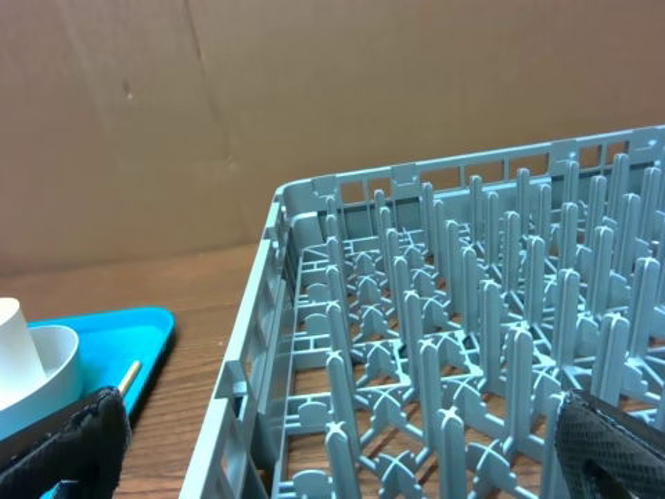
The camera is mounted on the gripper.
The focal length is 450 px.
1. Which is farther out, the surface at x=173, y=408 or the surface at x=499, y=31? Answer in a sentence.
Of the surface at x=173, y=408 and the surface at x=499, y=31, the camera is farther from the surface at x=499, y=31.
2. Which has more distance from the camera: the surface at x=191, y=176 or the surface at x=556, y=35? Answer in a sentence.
Between the surface at x=556, y=35 and the surface at x=191, y=176, the object deeper in the scene is the surface at x=191, y=176.
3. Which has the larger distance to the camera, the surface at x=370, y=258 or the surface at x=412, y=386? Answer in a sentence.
Between the surface at x=370, y=258 and the surface at x=412, y=386, the more distant from the lens is the surface at x=370, y=258.
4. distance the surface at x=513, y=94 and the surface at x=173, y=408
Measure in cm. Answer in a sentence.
The surface at x=173, y=408 lies at a distance from the surface at x=513, y=94 of about 51.8 cm.
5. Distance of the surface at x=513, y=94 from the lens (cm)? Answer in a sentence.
The camera is separated from the surface at x=513, y=94 by 55.8 cm.
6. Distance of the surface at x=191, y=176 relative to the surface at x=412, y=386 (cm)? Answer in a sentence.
The direct distance between the surface at x=412, y=386 and the surface at x=191, y=176 works out to 42.9 cm.
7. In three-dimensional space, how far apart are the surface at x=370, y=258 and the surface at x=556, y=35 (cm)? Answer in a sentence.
Measured in 3D, the distance from the surface at x=370, y=258 to the surface at x=556, y=35 is 34.8 cm.
